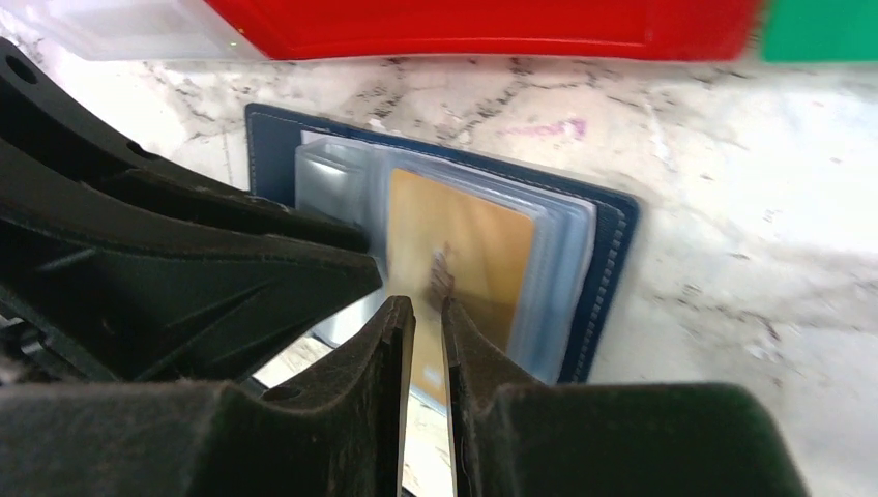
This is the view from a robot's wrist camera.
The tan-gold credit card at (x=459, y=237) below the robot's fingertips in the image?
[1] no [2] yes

1

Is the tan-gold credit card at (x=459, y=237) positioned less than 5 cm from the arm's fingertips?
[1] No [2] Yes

2

